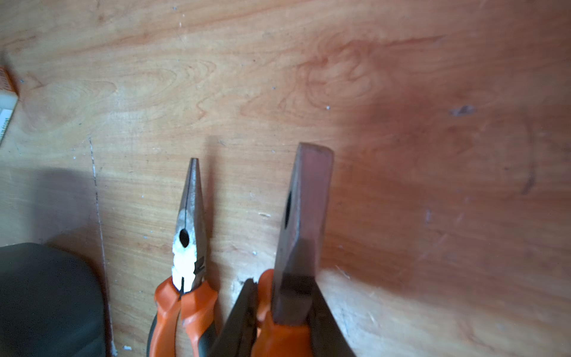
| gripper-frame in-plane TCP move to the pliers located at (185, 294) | left by 0.06 m, down by 0.02 m |
